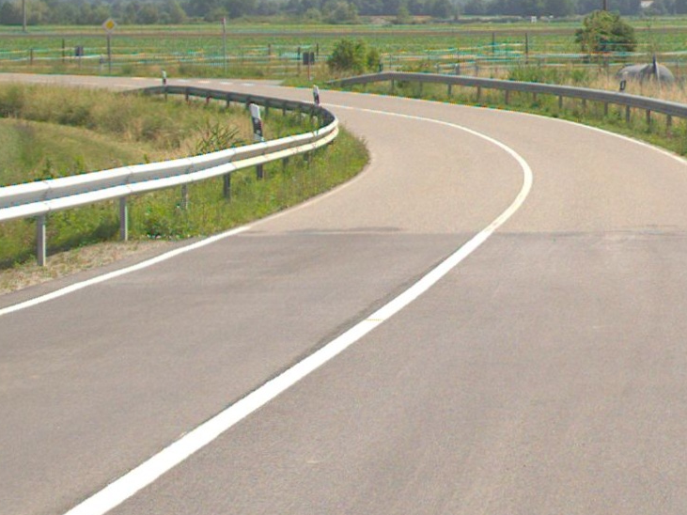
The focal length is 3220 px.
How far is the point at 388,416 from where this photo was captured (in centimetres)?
1537

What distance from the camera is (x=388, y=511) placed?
470 inches

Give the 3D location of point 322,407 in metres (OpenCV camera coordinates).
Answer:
(-0.10, 0.72, 15.73)

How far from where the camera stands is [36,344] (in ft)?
67.3

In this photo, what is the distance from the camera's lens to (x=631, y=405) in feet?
52.5

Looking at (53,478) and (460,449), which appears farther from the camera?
(460,449)

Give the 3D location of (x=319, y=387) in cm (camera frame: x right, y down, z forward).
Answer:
(-13, 67, 1676)

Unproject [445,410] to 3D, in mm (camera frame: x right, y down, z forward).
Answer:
(496, 736, 15647)

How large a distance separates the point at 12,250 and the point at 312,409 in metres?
14.7

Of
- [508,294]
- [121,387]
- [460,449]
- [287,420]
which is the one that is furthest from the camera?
[508,294]

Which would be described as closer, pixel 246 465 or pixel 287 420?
pixel 246 465

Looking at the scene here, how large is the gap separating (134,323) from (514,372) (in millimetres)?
4885

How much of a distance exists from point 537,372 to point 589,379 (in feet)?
1.22

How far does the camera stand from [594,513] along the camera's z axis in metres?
11.9

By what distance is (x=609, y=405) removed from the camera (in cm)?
1600

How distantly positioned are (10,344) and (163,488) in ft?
26.2

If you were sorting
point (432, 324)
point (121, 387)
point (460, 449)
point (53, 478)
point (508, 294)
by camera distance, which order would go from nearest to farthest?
point (53, 478), point (460, 449), point (121, 387), point (432, 324), point (508, 294)

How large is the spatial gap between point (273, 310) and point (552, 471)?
31.5 feet

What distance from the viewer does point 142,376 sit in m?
17.7

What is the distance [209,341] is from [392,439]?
5.79 metres

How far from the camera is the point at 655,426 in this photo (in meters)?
15.0

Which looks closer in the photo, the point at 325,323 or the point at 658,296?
the point at 325,323

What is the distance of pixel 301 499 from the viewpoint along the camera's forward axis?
12.4 m
